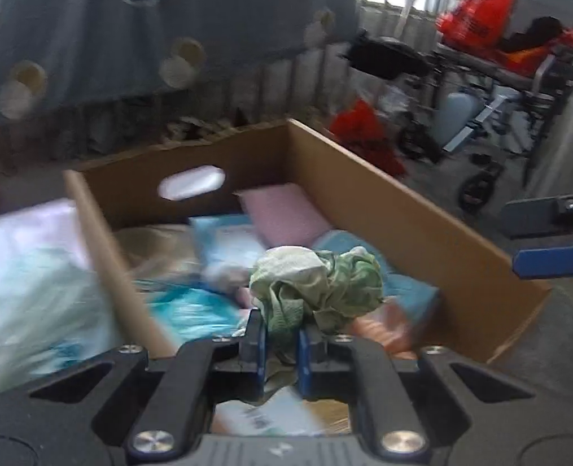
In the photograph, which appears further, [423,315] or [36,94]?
[36,94]

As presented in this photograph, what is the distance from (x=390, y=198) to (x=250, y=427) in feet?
0.89

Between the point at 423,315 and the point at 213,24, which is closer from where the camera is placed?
the point at 423,315

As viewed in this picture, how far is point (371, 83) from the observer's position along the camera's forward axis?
1.73 meters

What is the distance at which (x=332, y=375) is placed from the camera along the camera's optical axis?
3.82 inches

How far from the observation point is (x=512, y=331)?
33.9 centimetres

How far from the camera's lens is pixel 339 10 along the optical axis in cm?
154.6

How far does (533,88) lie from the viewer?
1236 millimetres

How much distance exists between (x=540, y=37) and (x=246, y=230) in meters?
1.41

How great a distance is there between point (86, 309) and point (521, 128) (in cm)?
158.6

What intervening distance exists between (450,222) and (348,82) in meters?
1.59

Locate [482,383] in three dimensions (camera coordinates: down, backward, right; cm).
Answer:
(3.3, -8.0, 4.2)

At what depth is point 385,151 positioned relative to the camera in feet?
5.28

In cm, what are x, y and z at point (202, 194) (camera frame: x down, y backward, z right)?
(-4.6, -50.1, -10.1)

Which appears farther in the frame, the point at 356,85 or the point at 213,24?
the point at 356,85

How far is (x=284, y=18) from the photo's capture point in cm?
145.7

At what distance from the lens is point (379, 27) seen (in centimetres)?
174.0
